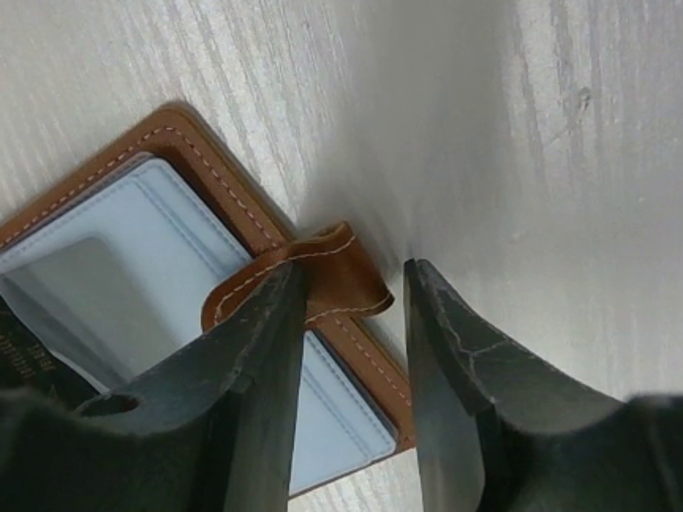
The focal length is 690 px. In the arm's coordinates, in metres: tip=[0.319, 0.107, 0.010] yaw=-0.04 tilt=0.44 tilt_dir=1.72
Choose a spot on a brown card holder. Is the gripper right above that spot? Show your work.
Brown card holder: pixel (350, 296)
Where the gripper would land: (351, 270)
Error right in the picture ≈ -0.001 m
Error up in the picture ≈ -0.007 m
Picture right, in the arm's axes = (cos(yaw), sin(yaw)) = (cos(-0.04), sin(-0.04)) = (0.999, -0.040)
Picture up, in the arm's axes = (-sin(yaw), cos(yaw)) = (0.040, 0.999)
Move = error right × picture right + error up × picture up = -0.001 × (0.999, -0.040) + (-0.007) × (0.040, 0.999) = (-0.001, -0.007) m
Target = tip + move = (0.319, 0.107) + (-0.001, -0.007) = (0.318, 0.100) m
Length of the move = √((-0.001)² + (-0.007)²) = 0.007 m
Lined up (within 0.02 m)? 0.007 < 0.02, so yes
